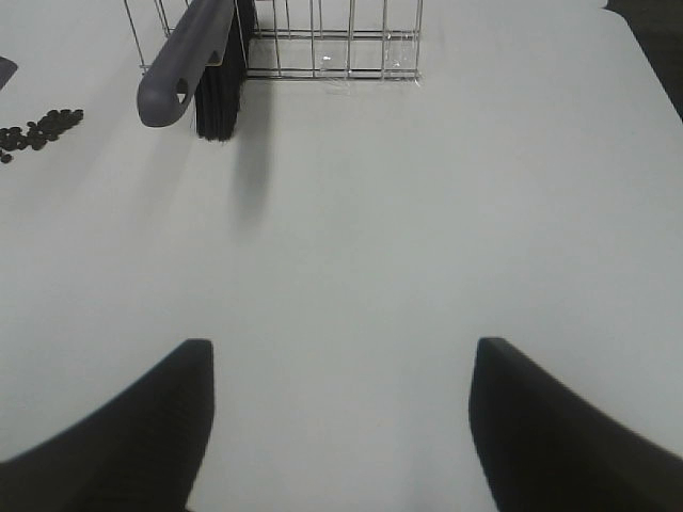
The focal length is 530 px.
[request] Can you see a brush?
[reply] yep
